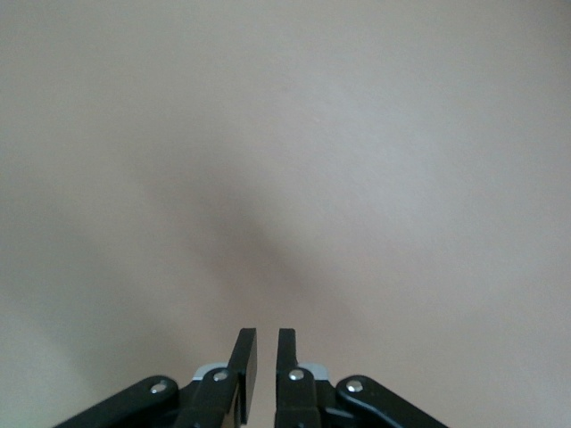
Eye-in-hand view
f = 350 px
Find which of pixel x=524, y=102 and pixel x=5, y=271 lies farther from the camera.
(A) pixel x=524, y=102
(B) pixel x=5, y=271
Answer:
B
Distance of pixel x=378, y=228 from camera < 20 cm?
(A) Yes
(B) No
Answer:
B
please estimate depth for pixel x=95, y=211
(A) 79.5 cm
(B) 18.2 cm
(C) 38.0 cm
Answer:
C
